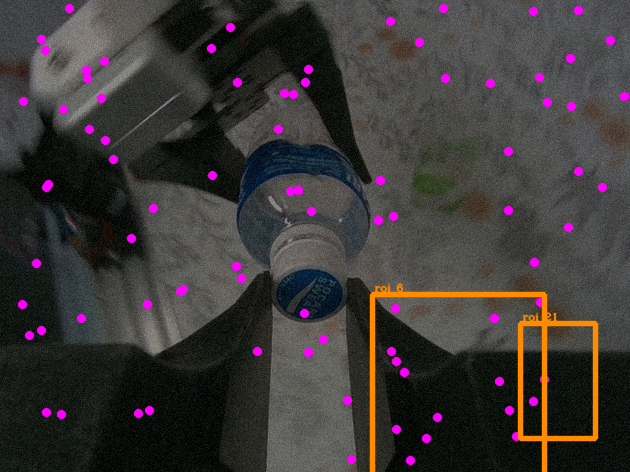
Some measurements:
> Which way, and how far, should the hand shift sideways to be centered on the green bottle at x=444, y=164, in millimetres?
117 millimeters right.
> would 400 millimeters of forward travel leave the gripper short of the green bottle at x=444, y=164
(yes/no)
no
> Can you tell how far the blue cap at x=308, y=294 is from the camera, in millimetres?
Roughly 140 millimeters.
